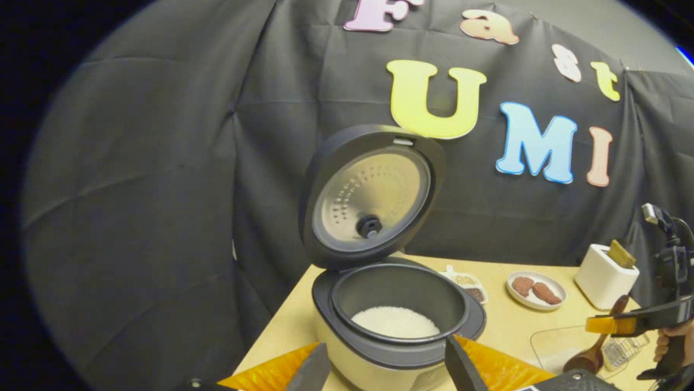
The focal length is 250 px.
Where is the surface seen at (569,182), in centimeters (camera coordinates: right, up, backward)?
(90.7, 10.7, -71.4)

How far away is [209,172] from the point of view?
0.74 m

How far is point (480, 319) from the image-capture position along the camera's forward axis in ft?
0.92

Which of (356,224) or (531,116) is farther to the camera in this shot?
(531,116)

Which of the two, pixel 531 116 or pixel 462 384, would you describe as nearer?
pixel 462 384

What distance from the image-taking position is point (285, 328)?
0.45 m

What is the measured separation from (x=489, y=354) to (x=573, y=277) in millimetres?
982

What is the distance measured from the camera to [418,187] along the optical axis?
412mm

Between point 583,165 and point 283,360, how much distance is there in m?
1.23

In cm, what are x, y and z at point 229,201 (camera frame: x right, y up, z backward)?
(-43.1, -1.1, -83.2)

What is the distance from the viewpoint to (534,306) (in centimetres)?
46.4

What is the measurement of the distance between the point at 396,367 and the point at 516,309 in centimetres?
49.6

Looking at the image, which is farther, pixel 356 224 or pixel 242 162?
pixel 242 162

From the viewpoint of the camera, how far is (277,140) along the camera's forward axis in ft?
2.79

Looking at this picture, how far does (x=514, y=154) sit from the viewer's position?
0.74 meters

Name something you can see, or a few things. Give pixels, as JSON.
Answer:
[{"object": "rice cooker", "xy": [397, 335]}, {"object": "clear dish", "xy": [558, 343]}, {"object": "wooden spoon", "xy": [589, 355]}]

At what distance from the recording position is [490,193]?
0.78 m

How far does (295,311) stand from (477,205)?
714 millimetres
